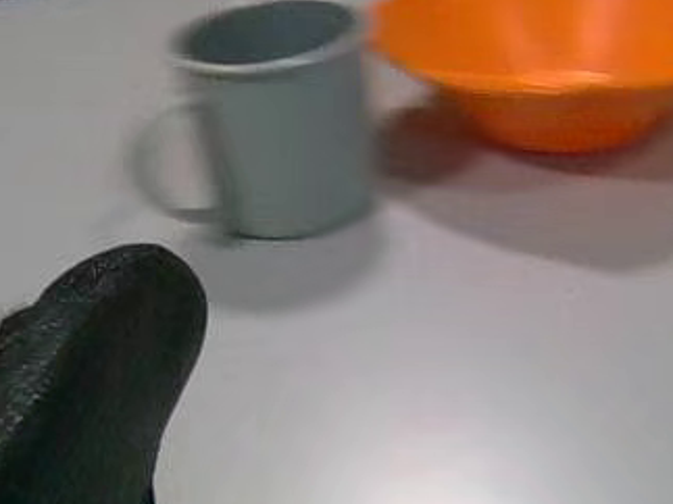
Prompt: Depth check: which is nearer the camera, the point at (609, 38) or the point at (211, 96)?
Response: The point at (211, 96)

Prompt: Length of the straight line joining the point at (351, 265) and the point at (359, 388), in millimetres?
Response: Approximately 69mm

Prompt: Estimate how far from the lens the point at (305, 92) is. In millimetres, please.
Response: Approximately 320mm

